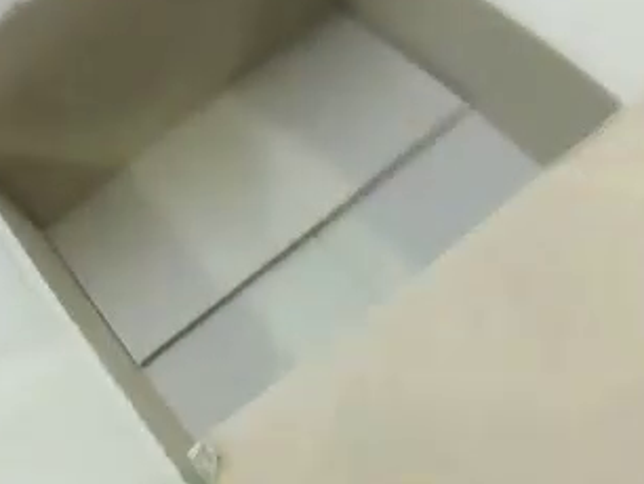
<question>What's the distance from my viewpoint to the spot at <501, 384>? Roughly is fine.</question>
<answer>Its depth is about 10 inches.</answer>
<question>How much farther than the spot at <270, 308> is the spot at <270, 70> from the camera? Roughly is fine.</question>
<answer>It's 3 inches farther away.</answer>
<question>Give the 3D distance separating the spot at <531, 154> and the spot at <146, 350>. Roughly is fine.</question>
<answer>Roughly 10 inches.</answer>
<question>Does the spot at <316, 87> fall at a range of less than 40 inches from the camera? True or false?</question>
<answer>True.</answer>
<question>How far off is the spot at <146, 350> from whoever took this picture? Roughly is fine.</question>
<answer>The camera is 16 inches from the spot at <146, 350>.</answer>
<question>How far back from the lens is the spot at <531, 154>? Roughly is fine.</question>
<answer>The spot at <531, 154> sits about 17 inches away.</answer>
<question>What's the camera depth reading for the spot at <200, 190>? Roughly is fine.</question>
<answer>About 17 inches from the camera.</answer>
